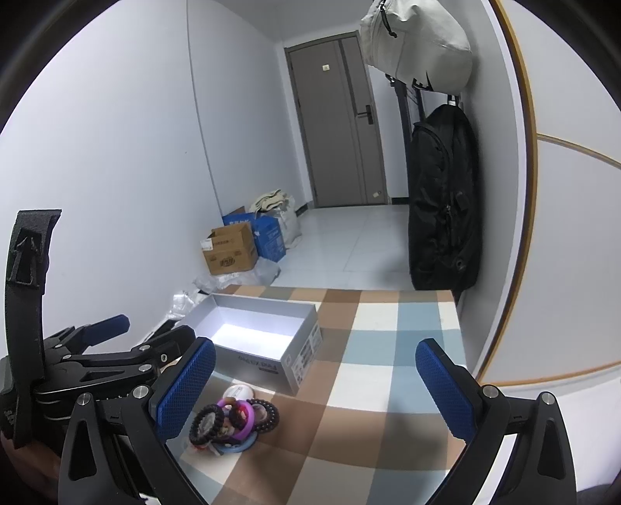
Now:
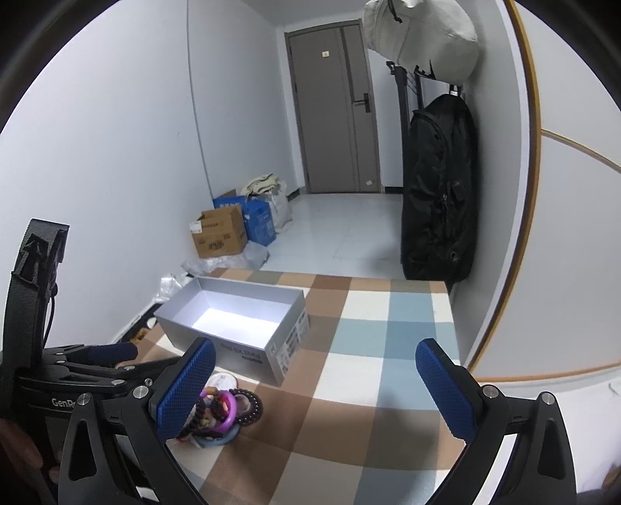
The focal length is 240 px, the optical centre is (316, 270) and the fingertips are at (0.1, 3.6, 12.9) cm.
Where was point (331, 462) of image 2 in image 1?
[344, 465]
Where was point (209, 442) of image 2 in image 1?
[228, 449]
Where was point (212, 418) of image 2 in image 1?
[231, 426]
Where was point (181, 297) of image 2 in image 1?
[197, 314]
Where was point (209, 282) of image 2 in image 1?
[223, 299]
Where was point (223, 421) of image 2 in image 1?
[241, 429]
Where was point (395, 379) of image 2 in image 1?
[403, 385]
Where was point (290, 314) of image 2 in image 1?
[304, 327]
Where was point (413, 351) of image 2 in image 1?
[414, 352]
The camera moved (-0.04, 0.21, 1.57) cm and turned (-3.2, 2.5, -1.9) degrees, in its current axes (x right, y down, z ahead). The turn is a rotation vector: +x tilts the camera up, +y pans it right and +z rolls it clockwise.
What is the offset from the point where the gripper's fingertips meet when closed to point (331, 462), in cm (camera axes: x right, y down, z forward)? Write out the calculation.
In image 1: (344, 465)
Lens distortion: too large to triangulate
Depth ≈ 15.3 cm
Right of the camera ≈ 1.2 cm
Down from the camera ≈ 16.1 cm
Offset = (right, down, depth) - fingertips = (1.2, 16.1, 15.3) - (0.1, 3.6, 12.9) = (1.1, 12.5, 2.4) cm
Between the fingers? no
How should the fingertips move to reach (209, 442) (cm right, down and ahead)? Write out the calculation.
In image 1: (228, 449)
Lens distortion: significant, but it mostly cancels in the depth
With the camera's turn undone = (228, 449) rotated by (3.2, -2.5, 1.9) degrees = (214, 429)
Parallax in y = 429 - 442 = -13 px
Pixels from centre = 429 - 270 = 159 px
Depth = (focal length · move down - pixels from centre · move ahead) / parallax = (240 · 0.21 - 159 · 1.57) / (-13) = (50.4 - 249.63) / (-13) = -199.23 / (-13) = 15.3 cm
Right of the camera ≈ -9.2 cm
Down from the camera ≈ 15.0 cm
Offset = (right, down, depth) - fingertips = (-9.2, 15.0, 15.3) - (0.1, 3.6, 12.9) = (-9.3, 11.4, 2.4) cm
Between the fingers? no
